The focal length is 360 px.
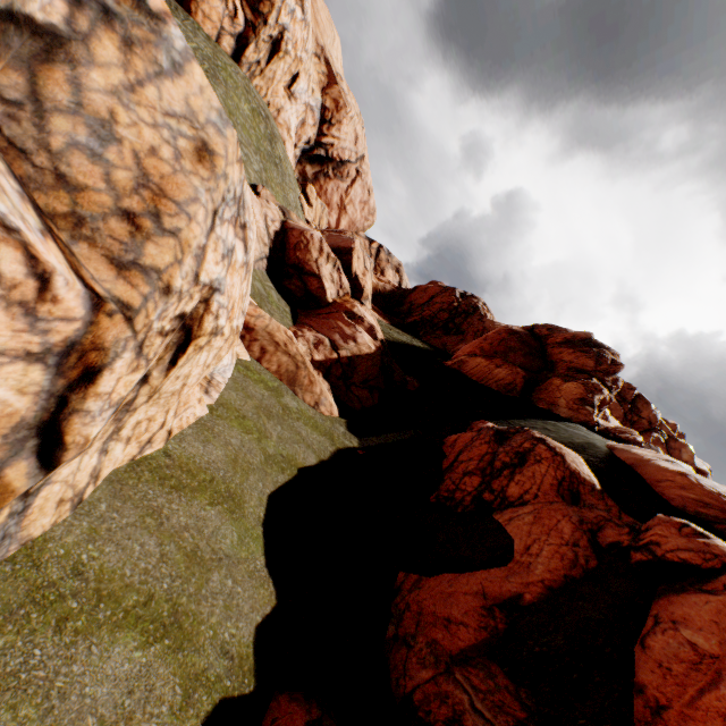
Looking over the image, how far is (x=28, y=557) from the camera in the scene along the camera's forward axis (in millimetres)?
5543

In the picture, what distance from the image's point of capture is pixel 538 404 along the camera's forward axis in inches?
1000

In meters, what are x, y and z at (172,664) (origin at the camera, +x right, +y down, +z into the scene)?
(-3.17, 5.02, 6.05)

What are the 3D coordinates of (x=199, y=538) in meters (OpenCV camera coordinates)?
(-3.56, 3.81, 7.89)

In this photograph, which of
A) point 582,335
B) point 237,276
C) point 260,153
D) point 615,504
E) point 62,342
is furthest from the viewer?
point 260,153

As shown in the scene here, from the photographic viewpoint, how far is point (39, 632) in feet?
16.7

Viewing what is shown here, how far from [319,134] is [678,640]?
69054 millimetres

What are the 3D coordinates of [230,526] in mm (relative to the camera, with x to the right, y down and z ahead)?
(-3174, 3937, 8719)

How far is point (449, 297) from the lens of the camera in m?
50.5

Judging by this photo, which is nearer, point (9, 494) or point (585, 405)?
point (9, 494)

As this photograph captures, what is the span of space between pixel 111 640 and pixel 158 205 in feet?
21.8

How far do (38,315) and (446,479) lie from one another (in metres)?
13.4

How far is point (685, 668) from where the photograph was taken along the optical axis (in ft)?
24.0

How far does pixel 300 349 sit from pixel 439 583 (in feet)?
35.6

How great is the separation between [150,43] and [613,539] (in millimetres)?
15206

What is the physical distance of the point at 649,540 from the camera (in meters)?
10.0

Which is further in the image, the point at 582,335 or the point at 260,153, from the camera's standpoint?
the point at 260,153

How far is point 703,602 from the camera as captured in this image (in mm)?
8320

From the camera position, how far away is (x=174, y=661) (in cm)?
608

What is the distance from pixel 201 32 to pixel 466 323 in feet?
134

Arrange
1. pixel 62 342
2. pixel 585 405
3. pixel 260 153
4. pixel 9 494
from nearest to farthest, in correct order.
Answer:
pixel 62 342 → pixel 9 494 → pixel 585 405 → pixel 260 153

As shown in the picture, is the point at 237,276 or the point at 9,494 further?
the point at 237,276

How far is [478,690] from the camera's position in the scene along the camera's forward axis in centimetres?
803
